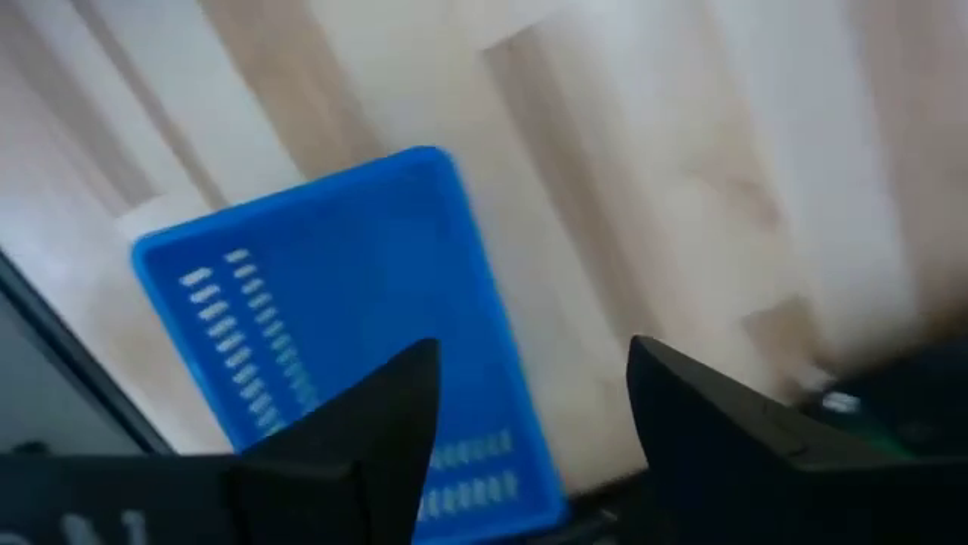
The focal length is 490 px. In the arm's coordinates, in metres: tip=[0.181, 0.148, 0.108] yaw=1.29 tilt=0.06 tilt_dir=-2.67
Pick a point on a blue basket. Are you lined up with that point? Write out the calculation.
Blue basket: pixel (300, 282)
Where the gripper would land: (520, 238)
Offset right in the image ≈ -0.096 m
Offset up in the image ≈ -0.017 m
Image right, in the arm's axes = (cos(yaw), sin(yaw)) = (cos(1.29), sin(1.29)) = (0.277, 0.961)
Image up, in the arm's axes = (-sin(yaw), cos(yaw)) = (-0.961, 0.277)
Move = offset right · image right + offset up · image up = -0.096 · (0.277, 0.961) + (-0.017) · (-0.961, 0.277) = (-0.010, -0.097) m
New position = tip + move = (0.181, 0.148) + (-0.010, -0.097) = (0.171, 0.051) m
Length of the move = √((-0.010)² + (-0.097)²) = 0.098 m
Lined up (within 0.02 m)? 0.098 ≥ 0.02, so no
